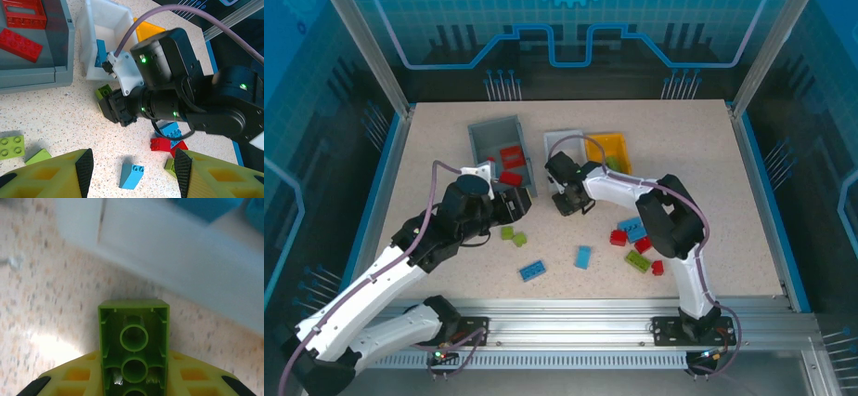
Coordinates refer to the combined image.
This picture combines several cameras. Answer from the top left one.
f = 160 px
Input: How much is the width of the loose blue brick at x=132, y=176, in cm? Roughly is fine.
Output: 4 cm
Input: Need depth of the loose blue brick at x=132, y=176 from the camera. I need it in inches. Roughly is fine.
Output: 13 in
